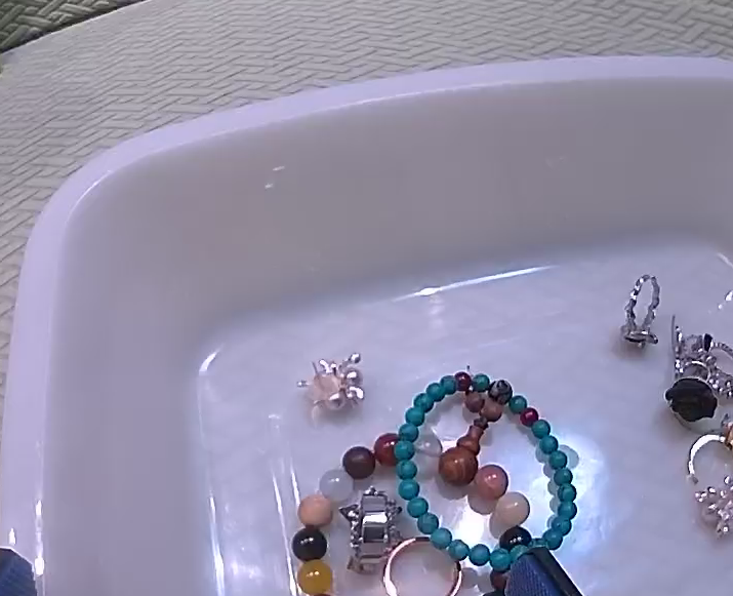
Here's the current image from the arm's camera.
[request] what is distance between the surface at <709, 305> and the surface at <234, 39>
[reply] As the crow flies, the surface at <709, 305> to the surface at <234, 39> is 304 mm.
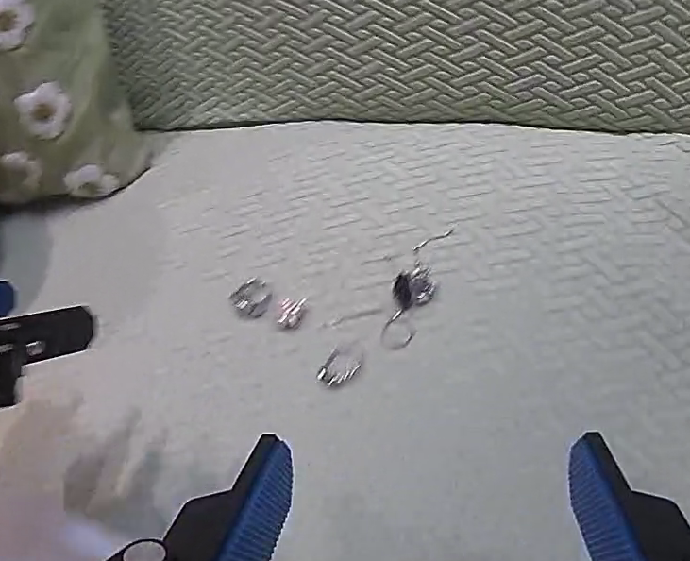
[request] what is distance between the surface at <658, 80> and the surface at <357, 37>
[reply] As the crow flies, the surface at <658, 80> to the surface at <357, 37> is 209 mm.
